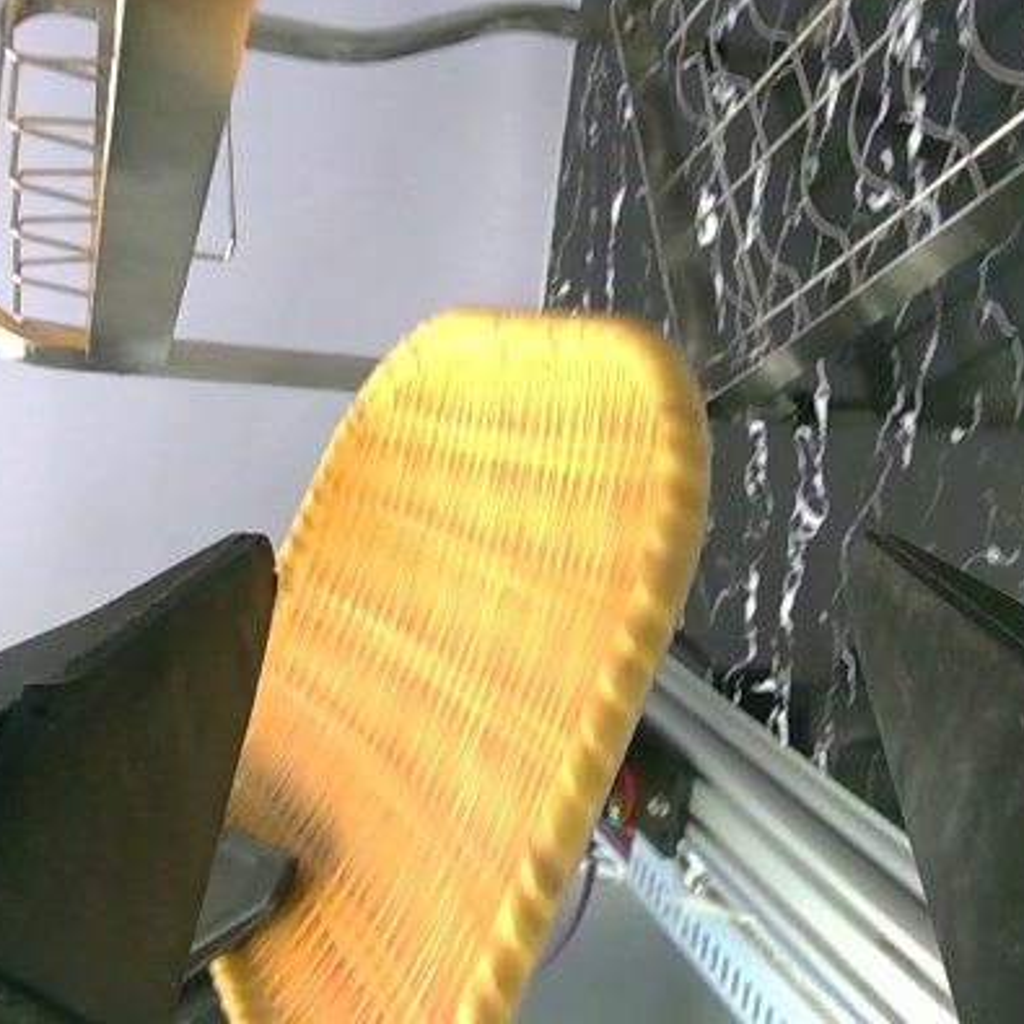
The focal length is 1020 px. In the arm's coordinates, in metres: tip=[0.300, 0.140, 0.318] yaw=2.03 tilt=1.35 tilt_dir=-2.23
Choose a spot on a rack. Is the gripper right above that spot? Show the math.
Rack: pixel (115, 162)
Spot straight below the gripper: right of the picture
Gap right in the picture: about -0.168 m
Gap up in the picture: about 0.120 m
Picture right, in the arm's axes = (cos(yaw), sin(yaw)) = (cos(2.03), sin(2.03)) = (-0.443, 0.896)
Picture up, in the arm's axes = (-sin(yaw), cos(yaw)) = (-0.896, -0.443)
Move = gap right * picture right + gap up * picture up = -0.168 * (-0.443, 0.896) + 0.120 * (-0.896, -0.443) = (-0.033, -0.204) m
Goal = tip + move = (0.300, 0.140) + (-0.033, -0.204) = (0.267, -0.064) m
Length of the move = sqrt((-0.033)^2 + (-0.204)^2) = 0.207 m
Lined up (within 0.02 m)? 0.207 >= 0.02, so no
